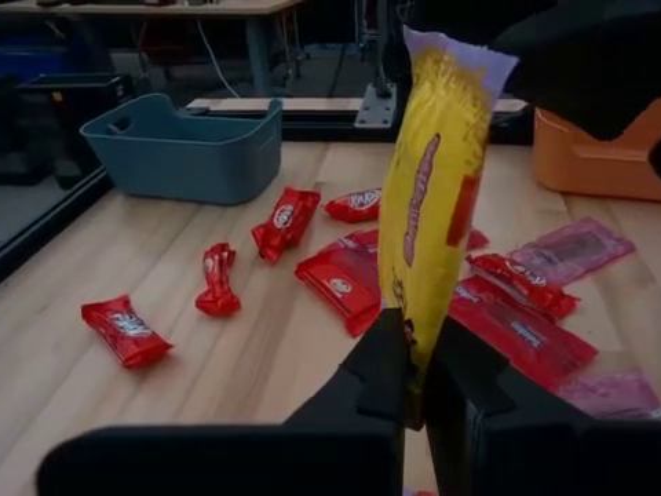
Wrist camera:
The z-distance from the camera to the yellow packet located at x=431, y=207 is 8.3 cm.
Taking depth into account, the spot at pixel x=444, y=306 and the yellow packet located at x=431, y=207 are 1.9 cm apart.
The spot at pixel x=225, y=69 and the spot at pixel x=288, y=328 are 295.0 cm apart.
